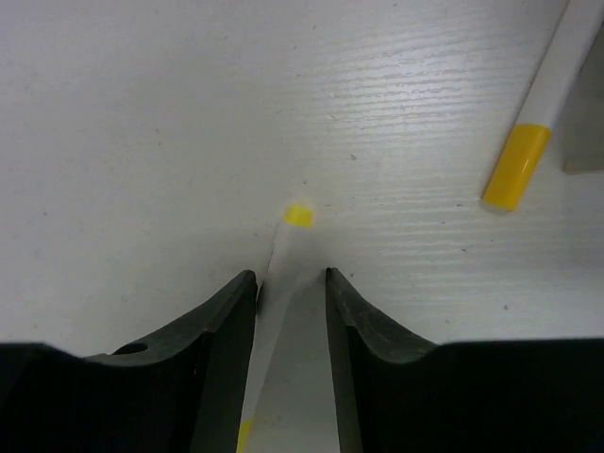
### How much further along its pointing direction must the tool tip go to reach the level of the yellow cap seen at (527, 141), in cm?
2.7 cm.

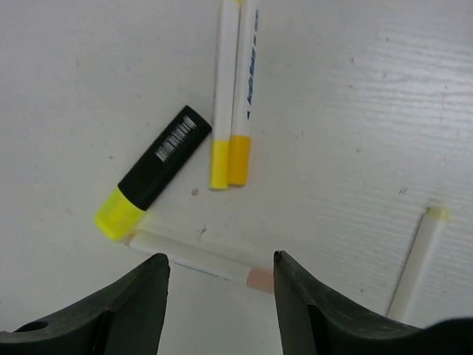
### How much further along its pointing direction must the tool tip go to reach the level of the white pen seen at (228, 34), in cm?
14.4 cm.

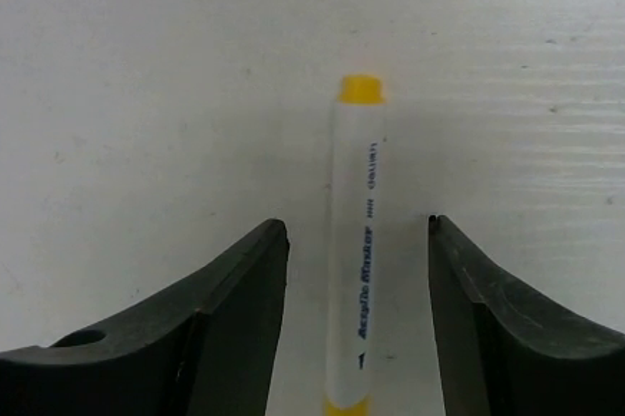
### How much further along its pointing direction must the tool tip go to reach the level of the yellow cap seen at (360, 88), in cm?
3.0 cm.

